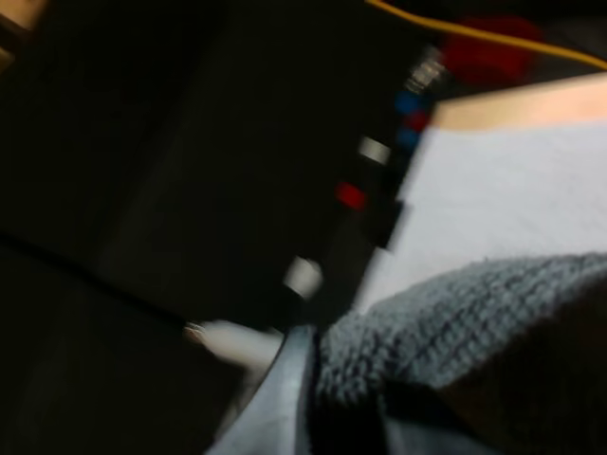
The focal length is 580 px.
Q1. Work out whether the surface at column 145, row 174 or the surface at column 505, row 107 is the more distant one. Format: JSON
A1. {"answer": "surface at column 145, row 174"}

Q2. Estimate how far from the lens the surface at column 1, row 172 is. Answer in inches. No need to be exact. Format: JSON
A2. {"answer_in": 43}

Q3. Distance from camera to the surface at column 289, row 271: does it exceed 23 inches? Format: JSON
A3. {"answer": true}

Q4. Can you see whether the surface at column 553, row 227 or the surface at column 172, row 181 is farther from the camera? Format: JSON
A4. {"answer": "surface at column 172, row 181"}

